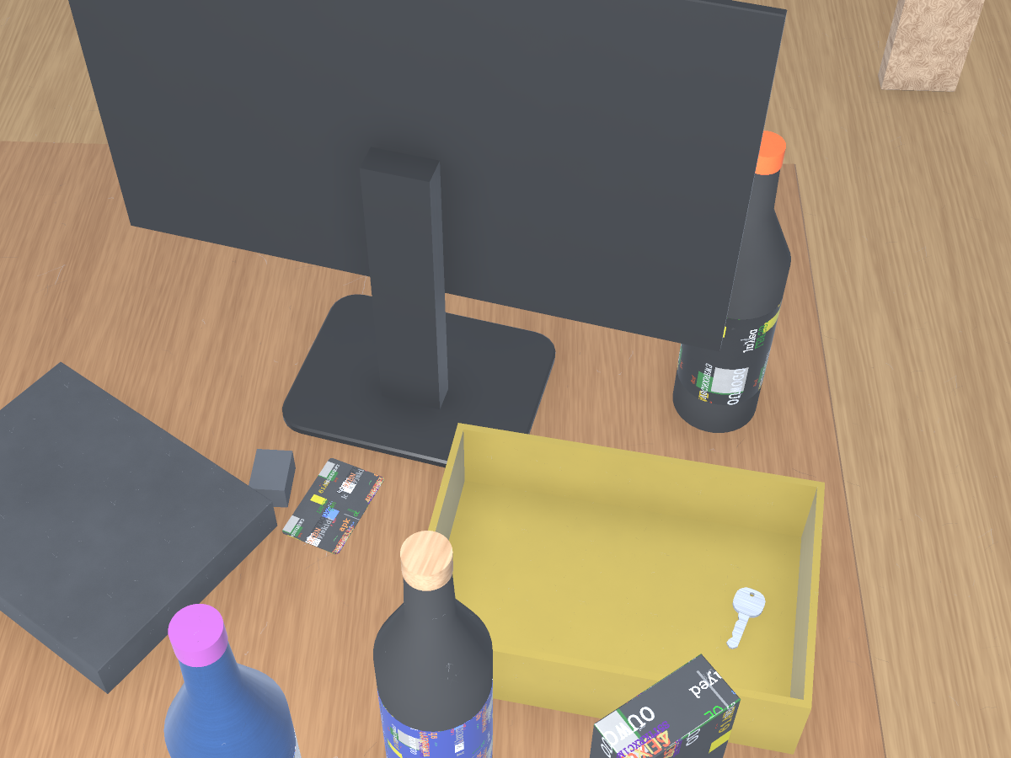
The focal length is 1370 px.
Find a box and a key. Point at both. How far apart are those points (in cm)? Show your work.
Box: pixel (110, 525), depth ≈ 110.3 cm
Key: pixel (745, 611), depth ≈ 109.3 cm
Gap in the image plane ≈ 51.5 cm
Depth gap = 110.3 − 109.3 = 1.0 cm
Distance = √(gap in the image plane² + depth gap²) = √(51.5² + 1.0²) = 51.5 cm
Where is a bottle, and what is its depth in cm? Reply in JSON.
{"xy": [751, 318], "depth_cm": 110.1}
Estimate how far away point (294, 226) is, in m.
1.130
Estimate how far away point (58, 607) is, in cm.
105.4
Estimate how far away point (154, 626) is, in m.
1.058
